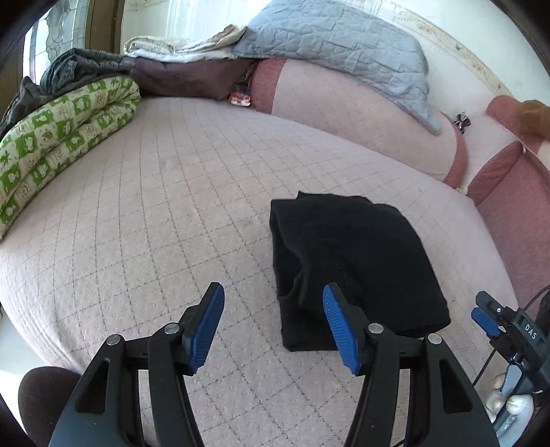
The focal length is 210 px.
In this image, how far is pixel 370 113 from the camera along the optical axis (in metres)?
0.49

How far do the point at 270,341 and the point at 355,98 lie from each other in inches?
23.99

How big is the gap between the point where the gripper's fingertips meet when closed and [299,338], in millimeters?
53

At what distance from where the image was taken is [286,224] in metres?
0.20

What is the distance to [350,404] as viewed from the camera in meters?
0.13

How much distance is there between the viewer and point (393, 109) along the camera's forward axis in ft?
1.52

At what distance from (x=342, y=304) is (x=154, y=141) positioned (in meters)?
0.41

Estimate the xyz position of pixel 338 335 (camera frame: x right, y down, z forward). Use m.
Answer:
(0.028, 0.046, 0.082)

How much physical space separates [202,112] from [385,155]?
534mm

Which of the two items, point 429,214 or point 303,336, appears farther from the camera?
point 429,214

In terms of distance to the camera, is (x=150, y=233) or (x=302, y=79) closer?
(x=150, y=233)

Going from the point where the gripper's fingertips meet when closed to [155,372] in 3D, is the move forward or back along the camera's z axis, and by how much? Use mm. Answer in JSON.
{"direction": "back", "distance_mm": 83}

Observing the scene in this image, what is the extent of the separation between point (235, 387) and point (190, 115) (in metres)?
0.53

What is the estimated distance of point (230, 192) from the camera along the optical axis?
0.907 feet

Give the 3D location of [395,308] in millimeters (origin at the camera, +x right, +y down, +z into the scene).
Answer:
(106, 68, 153)

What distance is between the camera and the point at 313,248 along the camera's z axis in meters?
0.18

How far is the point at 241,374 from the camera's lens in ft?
0.45

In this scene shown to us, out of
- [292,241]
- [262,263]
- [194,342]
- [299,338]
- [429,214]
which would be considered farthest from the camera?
[429,214]

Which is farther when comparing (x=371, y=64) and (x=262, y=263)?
(x=371, y=64)

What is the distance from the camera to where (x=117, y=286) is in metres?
0.15

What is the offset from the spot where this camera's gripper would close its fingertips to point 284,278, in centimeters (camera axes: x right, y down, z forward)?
(0.9, 0.5, 4.1)

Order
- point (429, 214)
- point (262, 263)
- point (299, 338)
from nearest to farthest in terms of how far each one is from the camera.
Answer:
point (299, 338) → point (262, 263) → point (429, 214)

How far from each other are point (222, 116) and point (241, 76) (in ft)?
0.59

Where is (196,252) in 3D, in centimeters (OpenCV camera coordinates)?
(-7.8, 2.2, 20.4)

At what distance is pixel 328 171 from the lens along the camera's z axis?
36.5 centimetres

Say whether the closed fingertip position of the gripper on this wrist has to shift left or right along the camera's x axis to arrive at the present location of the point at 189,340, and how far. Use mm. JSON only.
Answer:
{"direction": "left", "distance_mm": 31}

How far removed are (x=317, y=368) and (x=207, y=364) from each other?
9.1 centimetres
